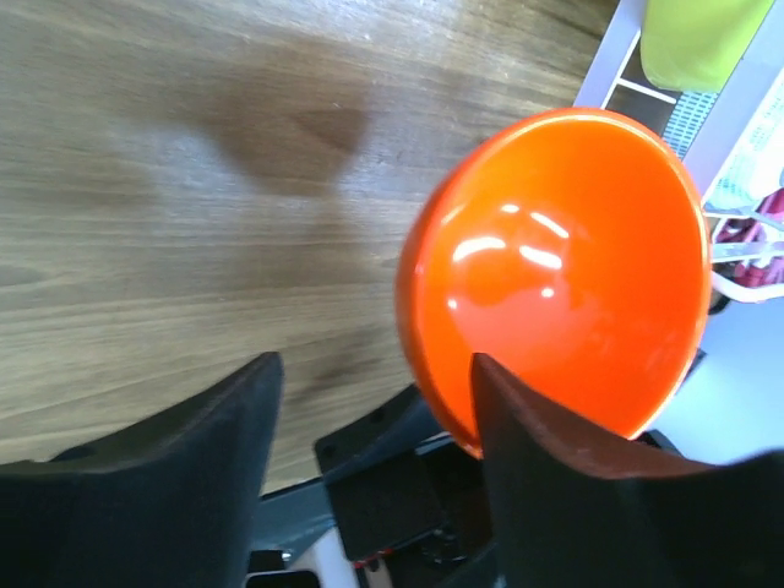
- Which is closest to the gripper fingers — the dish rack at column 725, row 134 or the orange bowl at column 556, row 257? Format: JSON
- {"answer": "orange bowl"}
